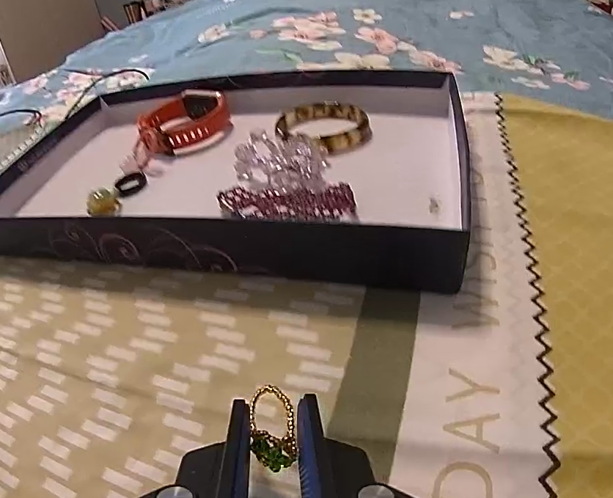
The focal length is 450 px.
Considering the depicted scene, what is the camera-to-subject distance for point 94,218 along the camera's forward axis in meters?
0.194

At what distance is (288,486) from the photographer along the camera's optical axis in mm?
122

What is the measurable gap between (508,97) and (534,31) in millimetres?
787

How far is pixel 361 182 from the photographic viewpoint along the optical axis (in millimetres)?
243

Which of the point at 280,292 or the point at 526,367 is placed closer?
the point at 526,367

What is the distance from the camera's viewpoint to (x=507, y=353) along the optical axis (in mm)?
149

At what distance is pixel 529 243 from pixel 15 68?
268.5cm

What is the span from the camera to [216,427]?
0.460ft

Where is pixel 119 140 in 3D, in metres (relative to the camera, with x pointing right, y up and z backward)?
(-0.151, 0.093, -0.342)

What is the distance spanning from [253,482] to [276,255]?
0.091 meters

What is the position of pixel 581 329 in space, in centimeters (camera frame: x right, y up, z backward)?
(10.9, -2.8, -15.2)

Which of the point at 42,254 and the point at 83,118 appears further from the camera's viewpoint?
the point at 83,118

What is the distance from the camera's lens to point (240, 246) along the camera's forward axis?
18.5 centimetres

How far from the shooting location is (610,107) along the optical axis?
0.509m

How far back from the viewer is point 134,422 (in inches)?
5.68

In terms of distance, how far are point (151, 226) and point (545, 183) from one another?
20.8cm

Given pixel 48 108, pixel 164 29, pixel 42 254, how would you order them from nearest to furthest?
pixel 42 254 < pixel 48 108 < pixel 164 29

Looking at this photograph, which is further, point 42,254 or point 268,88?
point 268,88

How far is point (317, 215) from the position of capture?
0.220 metres

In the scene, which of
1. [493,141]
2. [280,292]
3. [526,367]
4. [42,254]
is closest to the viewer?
[526,367]

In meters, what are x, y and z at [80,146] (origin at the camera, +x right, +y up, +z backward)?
(-0.189, 0.092, -0.343)

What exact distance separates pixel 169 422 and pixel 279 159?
0.164m

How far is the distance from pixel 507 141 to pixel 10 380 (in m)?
0.307
